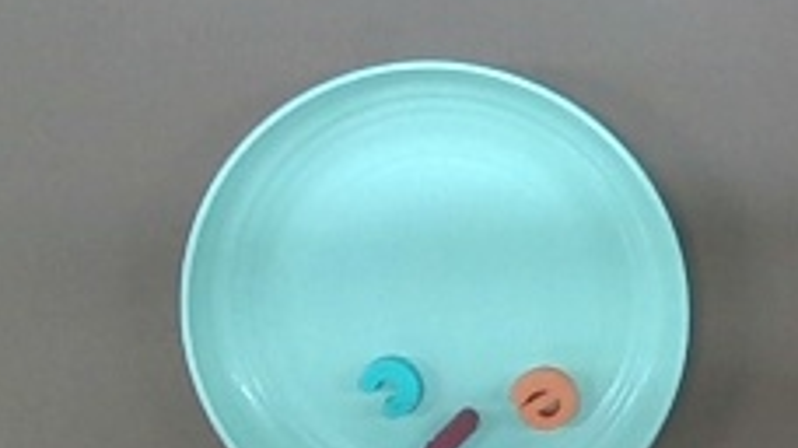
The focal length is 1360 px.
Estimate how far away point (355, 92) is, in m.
0.523
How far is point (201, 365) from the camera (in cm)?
53.0
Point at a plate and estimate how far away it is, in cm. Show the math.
Position in the image: (435, 215)
Opposite edges: (183, 309), (687, 309)
Span in the image = 687 − 183 = 504 px
True span ≈ 19.7 cm
Depth = focal length × true span / span in the image = 1360 × 19.7 / 504 = 53.2 cm
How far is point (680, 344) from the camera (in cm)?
52.7
